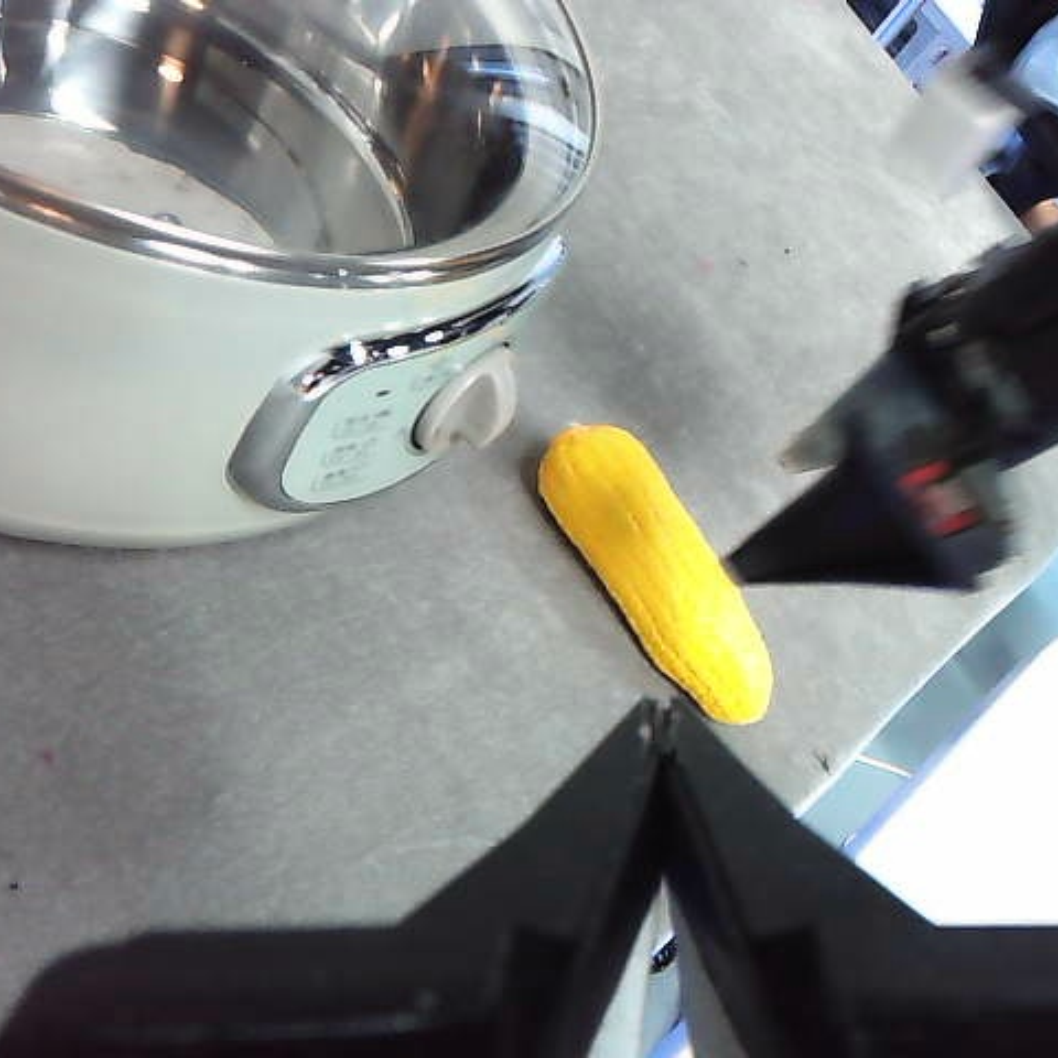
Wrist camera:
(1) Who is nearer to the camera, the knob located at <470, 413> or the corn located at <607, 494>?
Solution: The knob.
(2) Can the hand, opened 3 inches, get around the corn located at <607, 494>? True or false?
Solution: True.
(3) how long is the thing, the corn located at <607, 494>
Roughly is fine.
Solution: Roughly 5 inches.
